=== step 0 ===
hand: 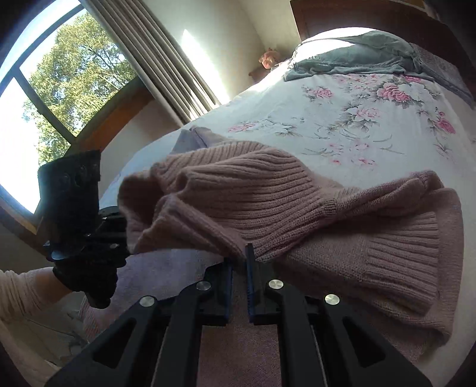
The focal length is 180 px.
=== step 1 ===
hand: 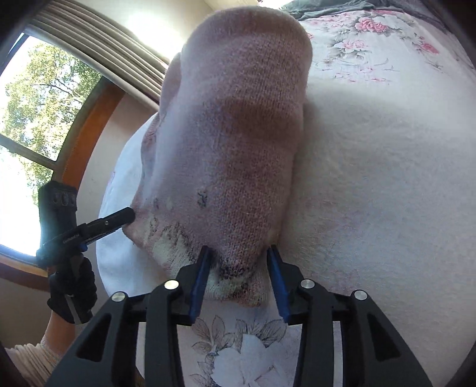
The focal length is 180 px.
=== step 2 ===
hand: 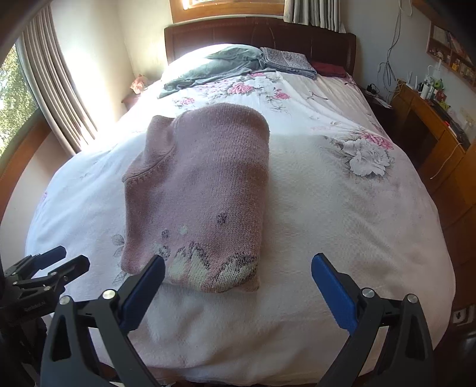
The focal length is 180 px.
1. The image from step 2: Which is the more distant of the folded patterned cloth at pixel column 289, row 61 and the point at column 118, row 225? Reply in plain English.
The folded patterned cloth at pixel column 289, row 61 lies farther out.
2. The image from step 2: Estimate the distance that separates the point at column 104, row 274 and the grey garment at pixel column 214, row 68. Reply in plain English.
~128.5 centimeters
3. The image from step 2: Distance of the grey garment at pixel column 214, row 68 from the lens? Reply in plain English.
Approximately 99.6 centimeters.
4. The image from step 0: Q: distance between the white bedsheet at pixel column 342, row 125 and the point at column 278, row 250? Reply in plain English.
50.7 centimeters
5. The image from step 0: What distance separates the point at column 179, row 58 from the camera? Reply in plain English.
Around 84.9 centimeters.
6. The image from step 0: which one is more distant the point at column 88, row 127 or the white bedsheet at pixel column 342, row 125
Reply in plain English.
That's the point at column 88, row 127.
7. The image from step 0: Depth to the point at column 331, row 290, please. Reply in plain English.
Around 11.6 centimeters.
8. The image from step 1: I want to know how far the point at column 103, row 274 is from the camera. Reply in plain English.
That's 35.8 centimeters.
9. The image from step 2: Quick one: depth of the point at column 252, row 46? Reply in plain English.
97.0 centimeters.
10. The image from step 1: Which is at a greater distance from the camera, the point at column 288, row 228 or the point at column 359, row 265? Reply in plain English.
The point at column 288, row 228 is deeper.
